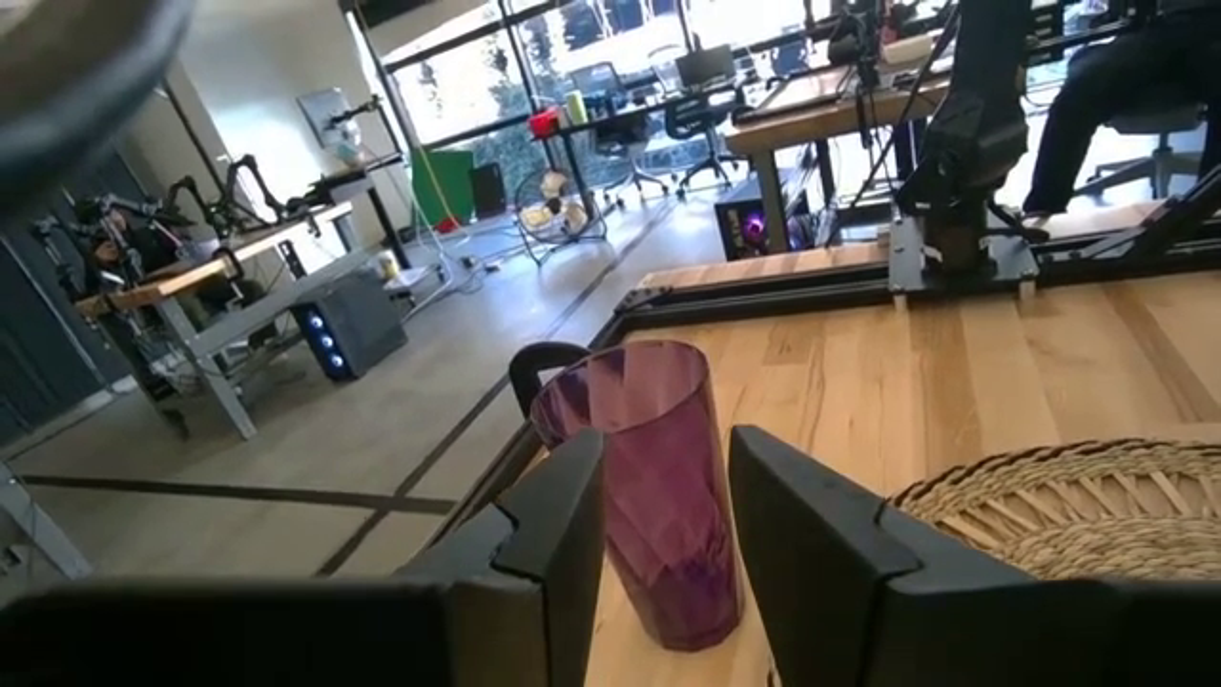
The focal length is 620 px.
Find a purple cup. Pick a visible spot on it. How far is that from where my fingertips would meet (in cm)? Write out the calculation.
Where the fingertips would meet: at (671, 457), depth ≈ 11.0 cm
Purple cup: at (649, 476), depth ≈ 28.2 cm
Forward = object depth - fingertip depth = 28.2 - 11.0 = 17.2 cm
Right of the fingertips ≈ 0.6 cm
Down from the fingertips ≈ 3.9 cm
Straight-line distance = √(forward² + right² + down²) = √(17.2² + 0.6² + 3.9²) = 17.6 cm
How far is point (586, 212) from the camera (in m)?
4.51
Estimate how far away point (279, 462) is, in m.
2.66
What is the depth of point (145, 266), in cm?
315.7
